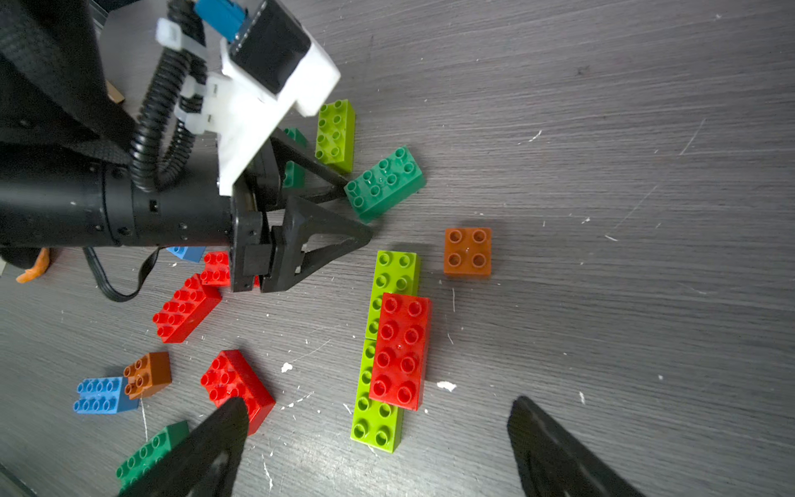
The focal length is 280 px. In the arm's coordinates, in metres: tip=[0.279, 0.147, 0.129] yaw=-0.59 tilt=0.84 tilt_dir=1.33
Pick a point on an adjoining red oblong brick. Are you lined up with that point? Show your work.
Adjoining red oblong brick: pixel (404, 322)
Where the gripper would land if it went straight down: (444, 377)
Offset right in the picture ≈ -0.018 m
Offset up in the picture ≈ 0.034 m
Picture right, in the arm's axes = (cos(yaw), sin(yaw)) = (cos(-0.59), sin(-0.59)) = (0.831, -0.556)
Picture up, in the arm's axes = (-sin(yaw), cos(yaw)) = (0.556, 0.831)
Move = offset right * picture right + offset up * picture up = -0.018 * (0.831, -0.556) + 0.034 * (0.556, 0.831) = (0.004, 0.038) m
Target = tip + move = (0.279, 0.147) + (0.004, 0.038) = (0.283, 0.185) m
Distance to move = sqrt(0.004^2 + 0.038^2) = 0.038 m
Lined up (within 0.02 m)? 0.038 >= 0.02, so no
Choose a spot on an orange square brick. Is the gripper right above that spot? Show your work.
Orange square brick: pixel (468, 242)
Where the gripper would land if it went straight down: (444, 377)
Offset right in the picture ≈ 0.026 m
Offset up in the picture ≈ 0.086 m
Picture right, in the arm's axes = (cos(yaw), sin(yaw)) = (cos(-0.59), sin(-0.59)) = (0.831, -0.556)
Picture up, in the arm's axes = (-sin(yaw), cos(yaw)) = (0.556, 0.831)
Move = offset right * picture right + offset up * picture up = 0.026 * (0.831, -0.556) + 0.086 * (0.556, 0.831) = (0.069, 0.057) m
Target = tip + move = (0.279, 0.147) + (0.069, 0.057) = (0.348, 0.204) m
Distance to move = sqrt(0.069^2 + 0.057^2) = 0.089 m
Lined up (within 0.02 m)? 0.089 >= 0.02, so no
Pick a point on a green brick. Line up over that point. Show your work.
Green brick: pixel (393, 178)
Where the gripper would land if it went straight down: (444, 377)
Offset right in the picture ≈ -0.027 m
Offset up in the picture ≈ 0.142 m
Picture right, in the arm's axes = (cos(yaw), sin(yaw)) = (cos(-0.59), sin(-0.59)) = (0.831, -0.556)
Picture up, in the arm's axes = (-sin(yaw), cos(yaw)) = (0.556, 0.831)
Move = offset right * picture right + offset up * picture up = -0.027 * (0.831, -0.556) + 0.142 * (0.556, 0.831) = (0.057, 0.133) m
Target = tip + move = (0.279, 0.147) + (0.057, 0.133) = (0.336, 0.280) m
Distance to move = sqrt(0.057^2 + 0.133^2) = 0.145 m
Lined up to begin with (within 0.02 m)? 0.145 >= 0.02, so no
